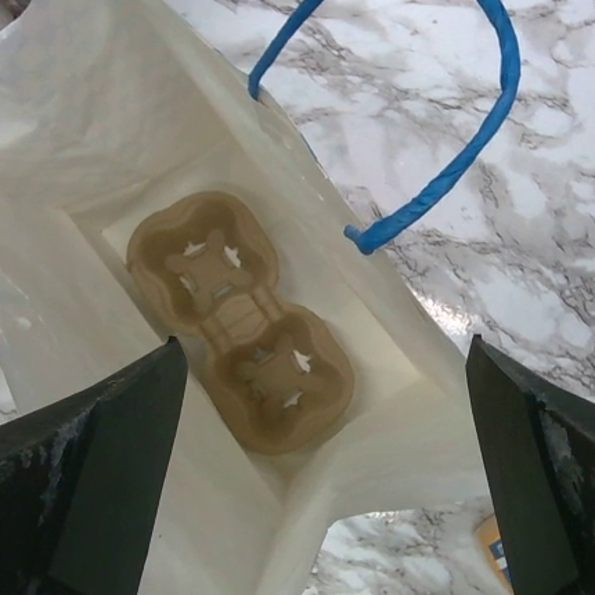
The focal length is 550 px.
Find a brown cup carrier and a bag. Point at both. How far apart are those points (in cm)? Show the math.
Brown cup carrier: at (202, 260), depth ≈ 46.8 cm
Bag: at (96, 115), depth ≈ 30.0 cm
Offset in the image plane ≈ 7.5 cm
Depth offset = 46.8 - 30.0 = 16.8 cm
Distance = √(offset in the image plane² + depth offset²) = √(7.5² + 16.8²) = 18.4 cm
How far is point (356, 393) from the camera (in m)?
0.472
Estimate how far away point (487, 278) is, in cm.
47.9
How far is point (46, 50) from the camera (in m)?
0.238
